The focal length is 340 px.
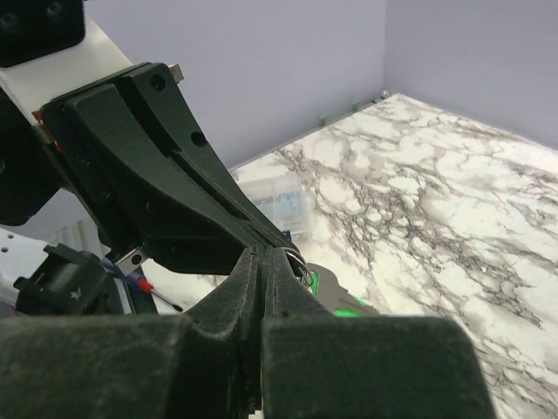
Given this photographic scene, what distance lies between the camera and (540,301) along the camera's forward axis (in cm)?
40.7

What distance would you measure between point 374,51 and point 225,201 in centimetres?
81.6

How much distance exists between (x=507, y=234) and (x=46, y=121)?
55.0cm

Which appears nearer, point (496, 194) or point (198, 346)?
point (198, 346)

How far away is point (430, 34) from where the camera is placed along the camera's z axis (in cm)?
72.5

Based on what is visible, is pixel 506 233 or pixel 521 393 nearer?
pixel 521 393

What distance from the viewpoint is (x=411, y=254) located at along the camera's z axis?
48.9 cm

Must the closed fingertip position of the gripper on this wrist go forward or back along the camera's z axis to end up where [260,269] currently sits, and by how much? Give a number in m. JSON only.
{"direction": "back", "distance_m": 0.027}

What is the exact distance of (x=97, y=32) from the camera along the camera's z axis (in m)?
0.16

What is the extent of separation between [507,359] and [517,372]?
14mm

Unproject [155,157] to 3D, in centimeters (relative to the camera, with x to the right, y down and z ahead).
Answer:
(-5.8, -2.5, 15.6)

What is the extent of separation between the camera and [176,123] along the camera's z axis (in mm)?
166

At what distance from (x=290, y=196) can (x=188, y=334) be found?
0.53m

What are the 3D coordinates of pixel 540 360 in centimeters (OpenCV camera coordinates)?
(27.6, 15.9, 36.0)

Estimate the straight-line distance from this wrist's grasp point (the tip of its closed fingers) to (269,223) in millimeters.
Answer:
21

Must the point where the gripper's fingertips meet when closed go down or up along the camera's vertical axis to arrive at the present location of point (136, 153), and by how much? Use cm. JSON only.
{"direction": "up", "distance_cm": 4.6}

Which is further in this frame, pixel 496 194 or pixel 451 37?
pixel 451 37

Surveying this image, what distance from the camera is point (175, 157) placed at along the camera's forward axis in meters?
0.17

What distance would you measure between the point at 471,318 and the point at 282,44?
60.3cm

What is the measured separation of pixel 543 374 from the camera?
35.1 centimetres

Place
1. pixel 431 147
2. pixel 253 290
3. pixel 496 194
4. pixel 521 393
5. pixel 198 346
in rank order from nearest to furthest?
pixel 198 346 < pixel 253 290 < pixel 521 393 < pixel 496 194 < pixel 431 147

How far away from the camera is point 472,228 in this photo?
505mm

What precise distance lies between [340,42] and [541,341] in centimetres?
68.0

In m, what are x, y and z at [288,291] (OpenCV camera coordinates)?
(0.002, 0.022, 0.094)

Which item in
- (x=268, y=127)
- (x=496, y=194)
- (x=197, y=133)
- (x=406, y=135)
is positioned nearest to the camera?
(x=197, y=133)

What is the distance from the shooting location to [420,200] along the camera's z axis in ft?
1.86

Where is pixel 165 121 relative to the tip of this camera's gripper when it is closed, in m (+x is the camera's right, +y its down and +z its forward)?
(-0.050, -0.062, 0.013)
